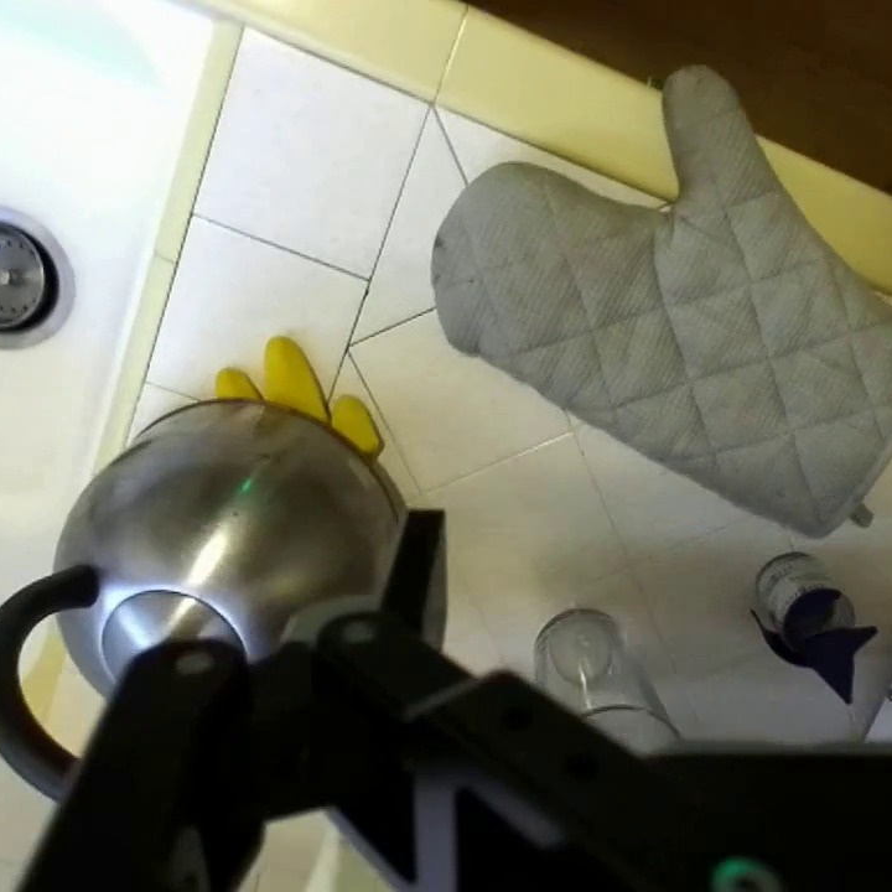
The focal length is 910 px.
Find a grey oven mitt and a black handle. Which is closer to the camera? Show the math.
Grey oven mitt: at (686, 320), depth: about 52.6 cm
Black handle: at (58, 592), depth: about 43.6 cm
Depths: 43.6 < 52.6
Closer to the camera: black handle
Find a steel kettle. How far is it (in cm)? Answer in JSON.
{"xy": [229, 528], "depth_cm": 46.0}
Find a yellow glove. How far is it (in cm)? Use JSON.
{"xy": [290, 376], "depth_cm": 54.4}
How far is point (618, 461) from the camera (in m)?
0.599
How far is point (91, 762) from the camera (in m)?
0.091
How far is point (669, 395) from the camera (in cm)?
54.3
